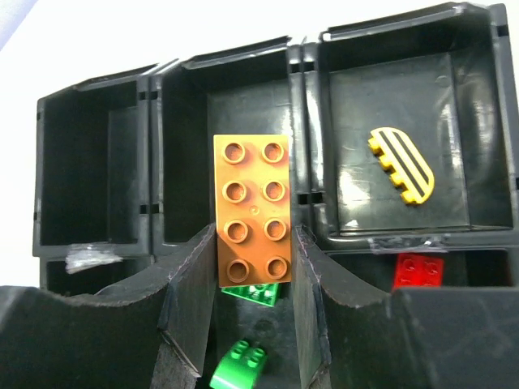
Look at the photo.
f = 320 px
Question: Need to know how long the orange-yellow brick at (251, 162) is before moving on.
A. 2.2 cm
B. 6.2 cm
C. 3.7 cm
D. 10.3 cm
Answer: B. 6.2 cm

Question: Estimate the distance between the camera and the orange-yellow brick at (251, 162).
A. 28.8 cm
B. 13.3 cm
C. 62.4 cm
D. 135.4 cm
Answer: B. 13.3 cm

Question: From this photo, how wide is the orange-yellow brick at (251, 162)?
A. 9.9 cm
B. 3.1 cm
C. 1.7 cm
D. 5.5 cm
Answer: B. 3.1 cm

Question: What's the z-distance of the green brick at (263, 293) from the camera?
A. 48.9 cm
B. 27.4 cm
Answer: B. 27.4 cm

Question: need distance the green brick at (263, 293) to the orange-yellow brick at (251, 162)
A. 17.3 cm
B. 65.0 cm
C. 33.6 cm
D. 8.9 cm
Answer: A. 17.3 cm

